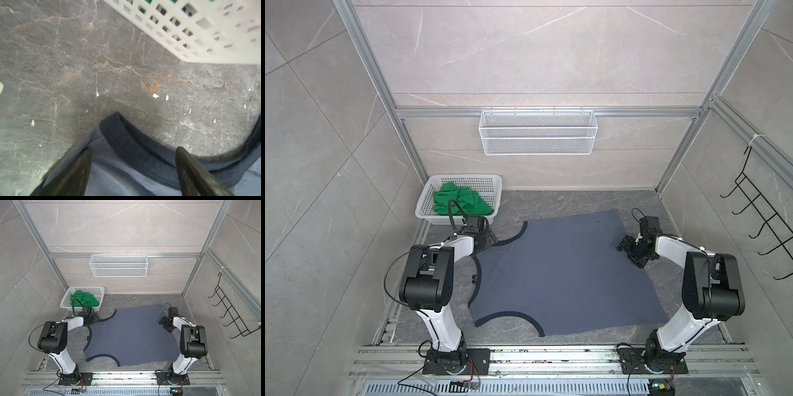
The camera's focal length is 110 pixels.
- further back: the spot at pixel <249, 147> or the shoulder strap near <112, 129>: spot at pixel <249, 147>
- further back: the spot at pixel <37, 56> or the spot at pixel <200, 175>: spot at pixel <37, 56>
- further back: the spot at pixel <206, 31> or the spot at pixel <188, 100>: spot at pixel <188, 100>
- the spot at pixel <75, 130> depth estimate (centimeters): 9.8
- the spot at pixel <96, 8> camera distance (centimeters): 10.3
